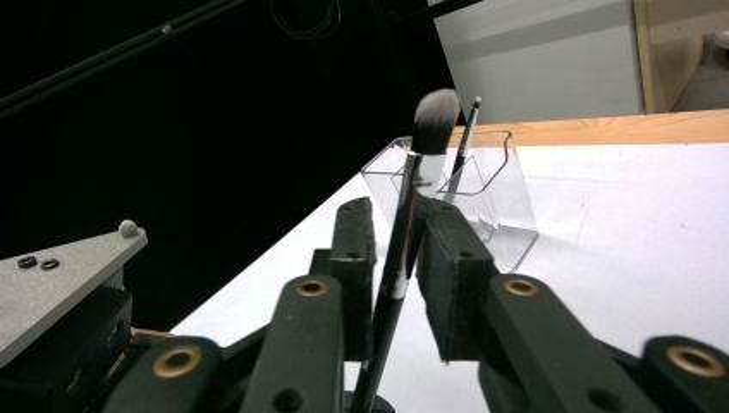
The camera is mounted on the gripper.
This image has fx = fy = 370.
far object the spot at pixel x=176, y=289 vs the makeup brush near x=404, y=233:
the spot at pixel x=176, y=289
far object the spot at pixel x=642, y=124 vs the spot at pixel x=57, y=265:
the spot at pixel x=642, y=124
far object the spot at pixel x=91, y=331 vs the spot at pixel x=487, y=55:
the spot at pixel x=487, y=55
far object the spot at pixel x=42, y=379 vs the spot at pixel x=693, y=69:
the spot at pixel x=693, y=69
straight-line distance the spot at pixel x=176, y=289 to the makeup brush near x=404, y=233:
104 cm
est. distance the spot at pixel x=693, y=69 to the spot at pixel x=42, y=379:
204 cm
